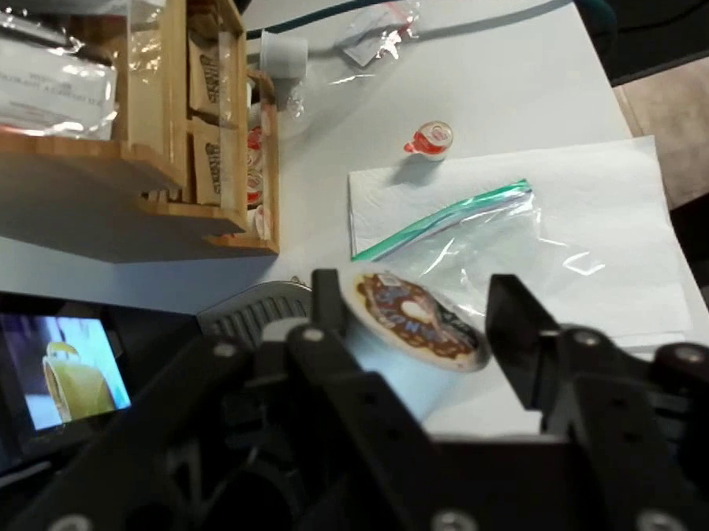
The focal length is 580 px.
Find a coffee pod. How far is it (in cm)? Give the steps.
Position in the image: (412, 340)
Edges: (341, 272), (457, 380)
Size in the image = √((457 - 341)² + (380 - 272)²) = 158 px
Physical size ≈ 4.4 cm
Depth = focal length · physical size / size in the image = 580 · 4.4 / 158 = 16.2 cm
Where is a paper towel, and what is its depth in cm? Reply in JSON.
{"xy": [595, 181], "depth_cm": 53.3}
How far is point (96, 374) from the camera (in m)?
0.32
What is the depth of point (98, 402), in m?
0.31
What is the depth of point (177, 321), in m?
0.48
